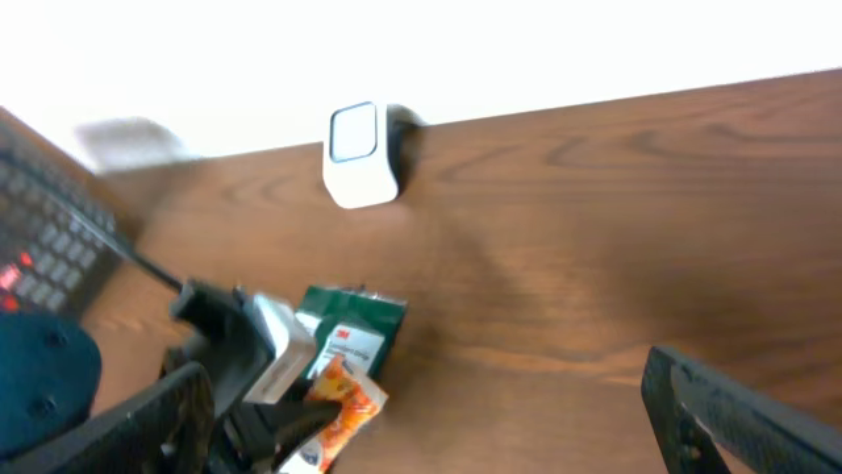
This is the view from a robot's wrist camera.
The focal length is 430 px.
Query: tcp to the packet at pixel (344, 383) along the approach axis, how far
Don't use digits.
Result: Fifteen centimetres.
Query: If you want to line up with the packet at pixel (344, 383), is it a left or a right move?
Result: Left.
